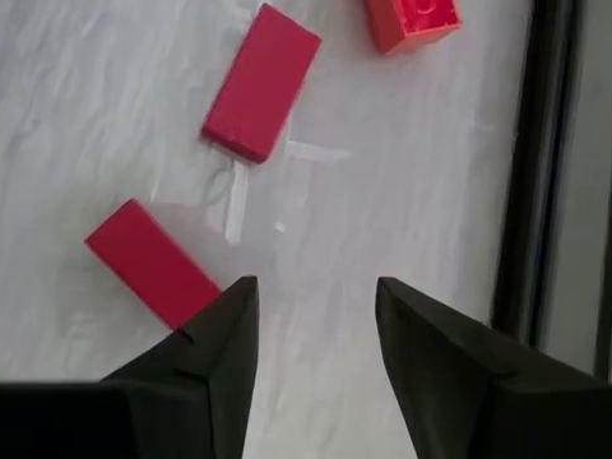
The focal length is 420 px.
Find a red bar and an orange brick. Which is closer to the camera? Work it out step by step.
Red bar: pixel (152, 260), depth ≈ 16.4 cm
Orange brick: pixel (413, 19), depth ≈ 18.6 cm
Comparison: 16.4 < 18.6
Answer: red bar
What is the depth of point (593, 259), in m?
0.23
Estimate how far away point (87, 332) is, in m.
0.17
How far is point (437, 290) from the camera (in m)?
0.21
